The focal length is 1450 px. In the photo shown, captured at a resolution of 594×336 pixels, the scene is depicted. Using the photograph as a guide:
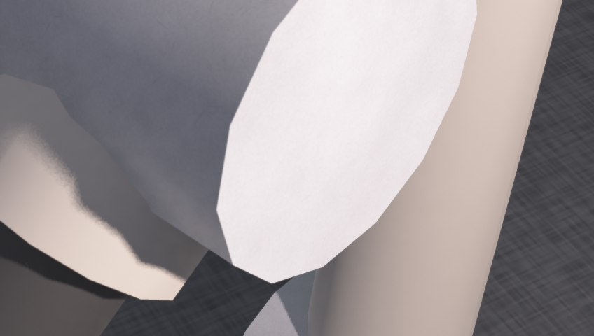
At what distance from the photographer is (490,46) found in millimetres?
595

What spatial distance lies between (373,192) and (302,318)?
1.080 ft

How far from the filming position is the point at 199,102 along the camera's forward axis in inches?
13.55

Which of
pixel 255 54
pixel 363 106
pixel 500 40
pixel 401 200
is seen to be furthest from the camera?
pixel 401 200

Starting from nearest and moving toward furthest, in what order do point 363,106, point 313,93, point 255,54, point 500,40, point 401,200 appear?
point 255,54
point 313,93
point 363,106
point 500,40
point 401,200

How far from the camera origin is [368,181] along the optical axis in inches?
16.09

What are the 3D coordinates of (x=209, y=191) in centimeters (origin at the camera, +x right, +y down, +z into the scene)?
(-2.1, 0.6, 35.1)

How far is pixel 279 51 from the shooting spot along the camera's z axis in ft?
1.119

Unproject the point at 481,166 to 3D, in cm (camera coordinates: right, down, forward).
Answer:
(8.1, 0.0, 63.2)

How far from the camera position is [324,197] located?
39.3 cm

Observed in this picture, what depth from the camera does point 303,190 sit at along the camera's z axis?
38.1 cm

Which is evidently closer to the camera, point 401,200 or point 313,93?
point 313,93

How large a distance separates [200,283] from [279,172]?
0.637m

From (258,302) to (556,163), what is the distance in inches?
10.37

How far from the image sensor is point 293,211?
0.383 m

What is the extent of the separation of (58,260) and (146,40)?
68mm

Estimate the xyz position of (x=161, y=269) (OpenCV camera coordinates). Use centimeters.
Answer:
(-3.7, 2.8, 39.6)

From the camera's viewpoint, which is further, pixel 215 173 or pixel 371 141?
pixel 371 141

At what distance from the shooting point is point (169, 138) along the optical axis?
0.354 meters

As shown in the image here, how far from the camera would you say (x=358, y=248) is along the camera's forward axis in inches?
26.22

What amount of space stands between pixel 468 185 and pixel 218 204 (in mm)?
300

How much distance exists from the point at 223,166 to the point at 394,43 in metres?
0.066
